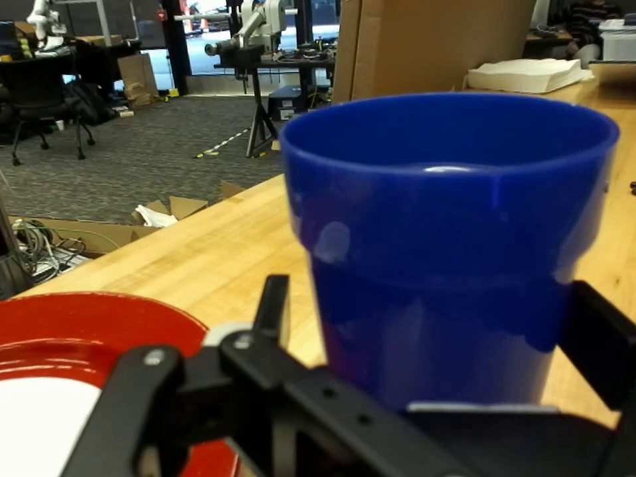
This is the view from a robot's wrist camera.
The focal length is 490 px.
- the black office chair located at (40, 86) → pixel (93, 129) length: 1.0 m.
- the black office chair located at (40, 86) z-depth: 4.4 m.
- more distant of pixel (210, 174) / pixel (93, 129): Pixel (93, 129).
- depth of pixel (129, 355): 0.1 m.
